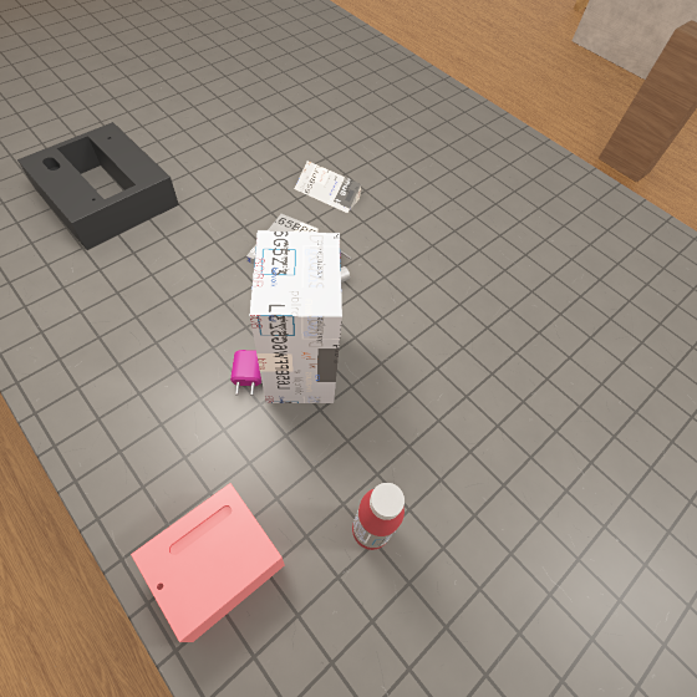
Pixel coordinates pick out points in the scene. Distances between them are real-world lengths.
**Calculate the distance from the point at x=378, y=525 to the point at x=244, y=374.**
26.7 cm.

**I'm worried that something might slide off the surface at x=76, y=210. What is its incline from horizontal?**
0 degrees.

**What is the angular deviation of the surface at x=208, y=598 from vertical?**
90 degrees.

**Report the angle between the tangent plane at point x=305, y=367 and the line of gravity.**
0 degrees.

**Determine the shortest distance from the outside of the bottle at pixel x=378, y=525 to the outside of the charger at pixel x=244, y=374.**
19.5 cm.

